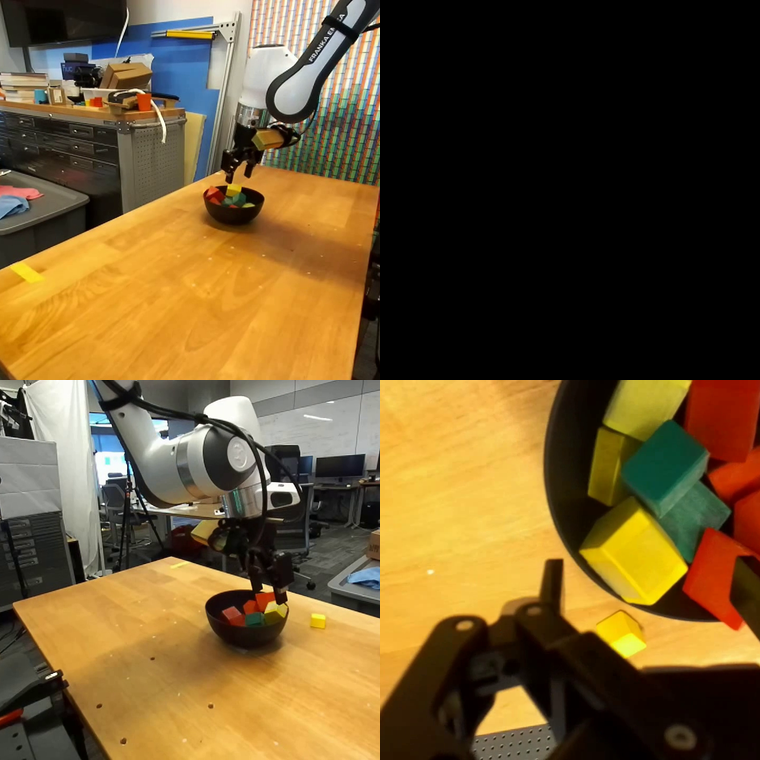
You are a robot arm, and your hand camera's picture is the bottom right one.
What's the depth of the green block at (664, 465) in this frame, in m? 0.183 meters
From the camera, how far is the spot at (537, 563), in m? 0.267 meters
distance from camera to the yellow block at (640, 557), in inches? 7.4 inches
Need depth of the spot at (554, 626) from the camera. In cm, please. 10.6 centimeters
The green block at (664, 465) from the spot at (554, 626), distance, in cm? 11.2 centimeters
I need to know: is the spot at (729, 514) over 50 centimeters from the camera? no
